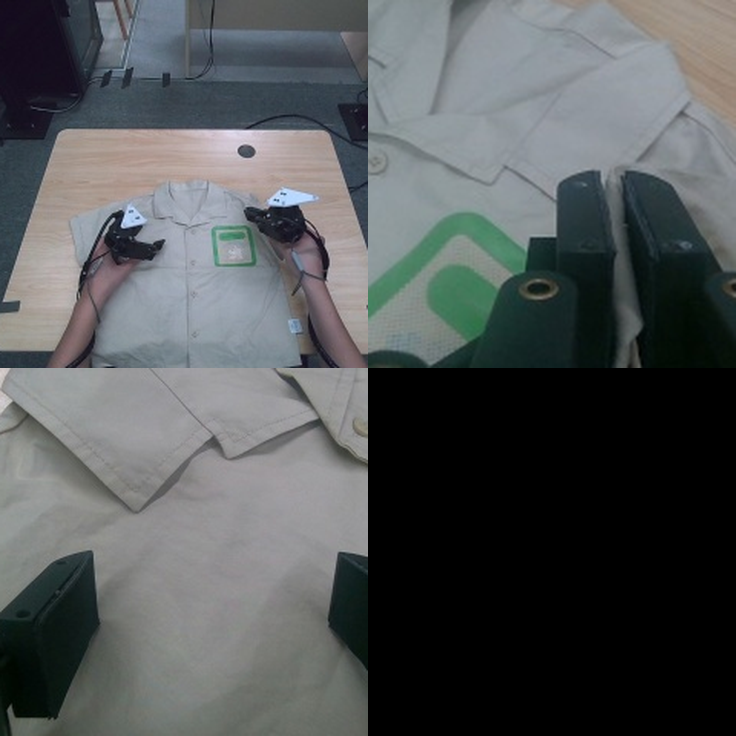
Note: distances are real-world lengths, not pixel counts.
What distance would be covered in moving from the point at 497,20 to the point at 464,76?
4.8cm

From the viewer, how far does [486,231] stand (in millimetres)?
184

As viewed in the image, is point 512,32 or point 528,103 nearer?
point 528,103

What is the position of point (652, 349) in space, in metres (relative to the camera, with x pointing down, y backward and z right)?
(0.026, -0.077, 0.016)

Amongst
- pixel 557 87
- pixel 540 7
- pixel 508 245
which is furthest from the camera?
pixel 540 7

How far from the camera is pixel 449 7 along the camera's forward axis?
25.0 centimetres

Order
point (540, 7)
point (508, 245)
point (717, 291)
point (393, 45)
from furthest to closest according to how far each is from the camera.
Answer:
point (540, 7)
point (393, 45)
point (508, 245)
point (717, 291)

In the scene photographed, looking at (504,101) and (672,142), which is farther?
(504,101)

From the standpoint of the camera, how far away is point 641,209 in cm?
9.0

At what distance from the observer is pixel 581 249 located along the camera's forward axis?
77 mm

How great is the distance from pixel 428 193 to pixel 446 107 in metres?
0.050

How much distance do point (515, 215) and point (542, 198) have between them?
1.3cm

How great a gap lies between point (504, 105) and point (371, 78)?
7.2 centimetres

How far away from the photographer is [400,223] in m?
0.190

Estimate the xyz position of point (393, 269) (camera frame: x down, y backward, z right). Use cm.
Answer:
(3.1, -17.9, -5.8)

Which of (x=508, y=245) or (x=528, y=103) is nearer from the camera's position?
(x=508, y=245)

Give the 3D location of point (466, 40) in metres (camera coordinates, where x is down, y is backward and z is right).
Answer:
(-0.076, -0.257, -0.045)

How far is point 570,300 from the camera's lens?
6.8 centimetres

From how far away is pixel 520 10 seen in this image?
275 millimetres

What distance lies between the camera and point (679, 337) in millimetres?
76

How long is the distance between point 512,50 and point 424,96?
54mm

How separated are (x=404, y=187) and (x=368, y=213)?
0.056 ft

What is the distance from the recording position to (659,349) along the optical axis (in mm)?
76
